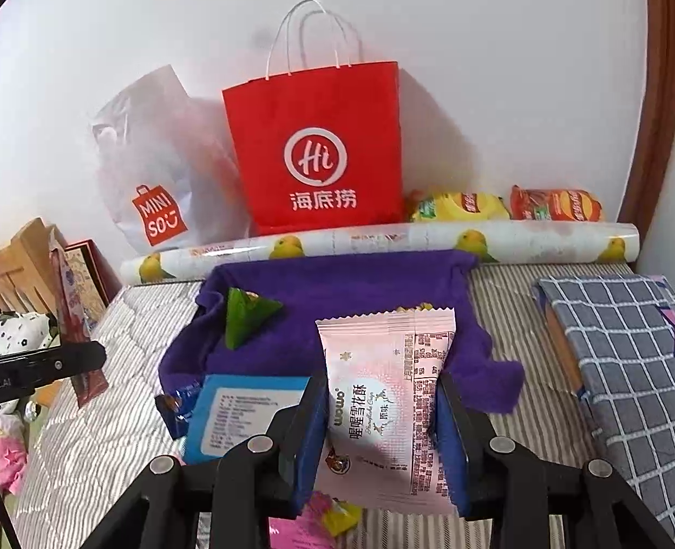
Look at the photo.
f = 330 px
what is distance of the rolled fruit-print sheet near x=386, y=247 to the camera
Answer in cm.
43.1 cm

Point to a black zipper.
This image doesn't seem to have a black zipper in it.

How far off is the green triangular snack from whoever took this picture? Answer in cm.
37.0 cm

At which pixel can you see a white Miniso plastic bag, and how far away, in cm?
x=158, y=171, 41.9 cm

